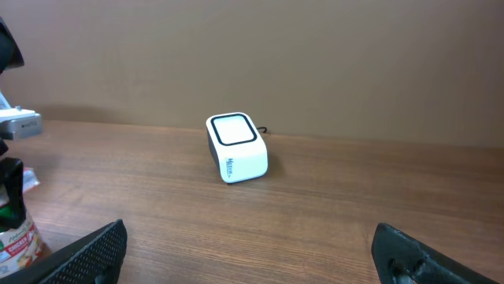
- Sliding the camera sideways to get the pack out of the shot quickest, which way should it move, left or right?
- Right
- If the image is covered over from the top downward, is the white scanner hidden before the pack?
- Yes
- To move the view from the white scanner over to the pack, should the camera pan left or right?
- Left
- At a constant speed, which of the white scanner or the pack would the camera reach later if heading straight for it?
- The white scanner
